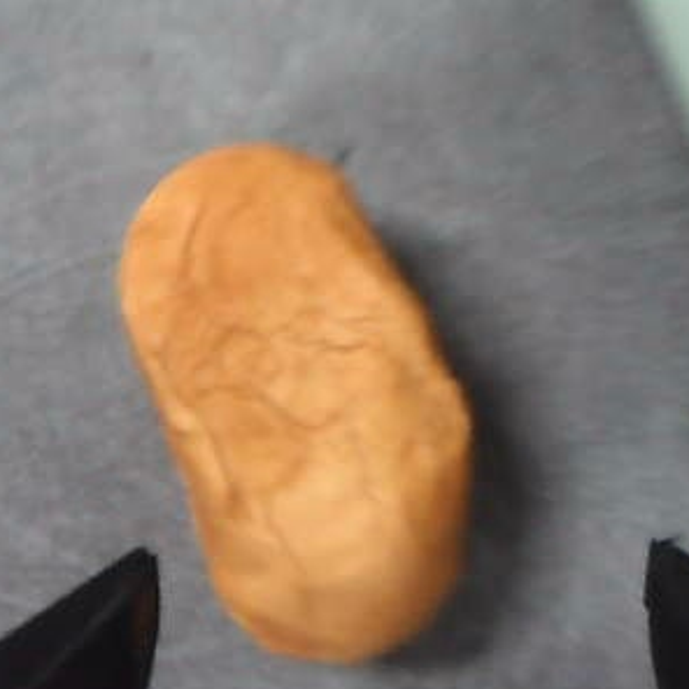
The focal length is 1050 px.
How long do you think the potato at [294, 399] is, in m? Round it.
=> It comes to about 0.09 meters.
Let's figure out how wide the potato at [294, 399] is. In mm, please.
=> Somewhere near 46 millimeters.
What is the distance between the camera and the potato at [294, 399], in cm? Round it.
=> Around 17 centimeters.
